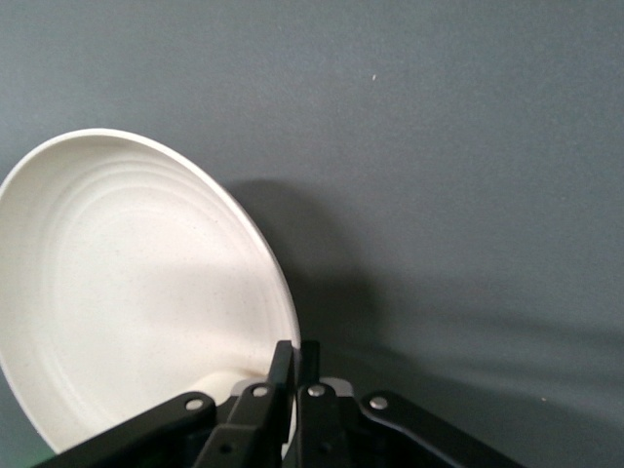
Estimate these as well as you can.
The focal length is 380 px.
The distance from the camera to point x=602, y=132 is 5.1 inches.
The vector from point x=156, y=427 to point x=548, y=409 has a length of 5.7 inches.
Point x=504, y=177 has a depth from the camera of 5.8 inches.
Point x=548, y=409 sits 5.8 inches from the camera.
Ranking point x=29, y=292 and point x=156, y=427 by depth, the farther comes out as point x=29, y=292.
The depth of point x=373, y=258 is 7.0 inches.
